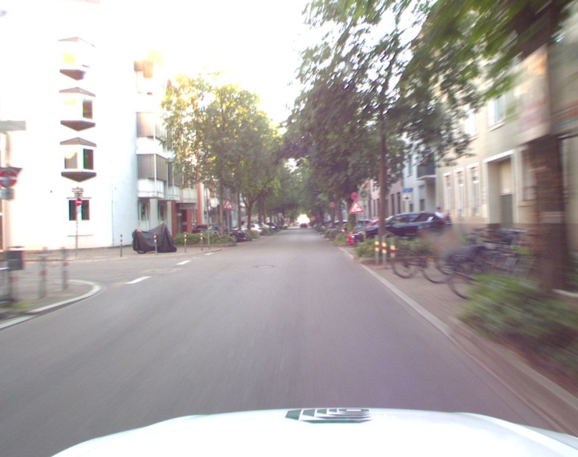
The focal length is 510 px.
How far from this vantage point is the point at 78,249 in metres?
29.6

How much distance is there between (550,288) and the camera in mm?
4892

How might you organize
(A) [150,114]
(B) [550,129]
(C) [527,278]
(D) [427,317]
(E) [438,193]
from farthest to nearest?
(A) [150,114] > (E) [438,193] > (D) [427,317] > (C) [527,278] > (B) [550,129]

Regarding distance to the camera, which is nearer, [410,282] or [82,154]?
[410,282]

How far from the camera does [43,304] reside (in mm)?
10168

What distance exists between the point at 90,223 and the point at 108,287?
1853cm

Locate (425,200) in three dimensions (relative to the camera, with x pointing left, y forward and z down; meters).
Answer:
(-9.56, 35.03, -1.94)

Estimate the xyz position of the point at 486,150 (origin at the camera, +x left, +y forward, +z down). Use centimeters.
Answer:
(-917, 2292, -356)

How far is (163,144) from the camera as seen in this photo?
39835mm

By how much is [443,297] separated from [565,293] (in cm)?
448

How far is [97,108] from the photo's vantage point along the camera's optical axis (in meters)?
30.2

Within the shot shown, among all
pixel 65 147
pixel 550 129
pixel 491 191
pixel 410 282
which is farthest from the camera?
pixel 65 147

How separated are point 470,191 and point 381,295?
58.0 ft

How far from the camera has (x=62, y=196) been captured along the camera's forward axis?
29.2 m

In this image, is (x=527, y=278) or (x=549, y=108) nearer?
(x=549, y=108)

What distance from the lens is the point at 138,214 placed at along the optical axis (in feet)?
116

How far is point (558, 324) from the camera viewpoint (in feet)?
15.6

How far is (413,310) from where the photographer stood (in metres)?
8.33

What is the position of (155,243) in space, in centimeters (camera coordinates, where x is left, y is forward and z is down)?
(672, 2654, 72)

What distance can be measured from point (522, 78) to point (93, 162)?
2823 centimetres

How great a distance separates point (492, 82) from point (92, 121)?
26989mm

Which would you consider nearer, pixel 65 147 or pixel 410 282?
pixel 410 282

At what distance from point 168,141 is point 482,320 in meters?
36.6
